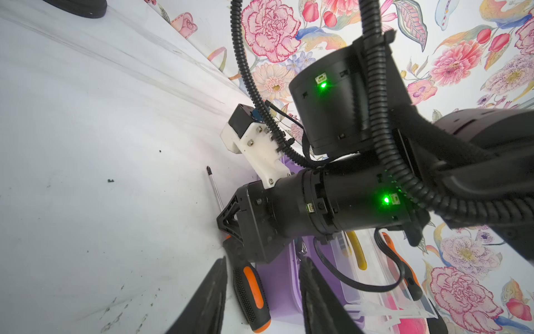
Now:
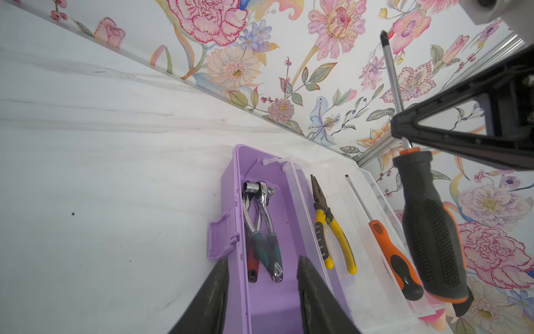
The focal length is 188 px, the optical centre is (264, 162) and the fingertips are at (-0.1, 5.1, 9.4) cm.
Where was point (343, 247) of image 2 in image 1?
[355, 248]
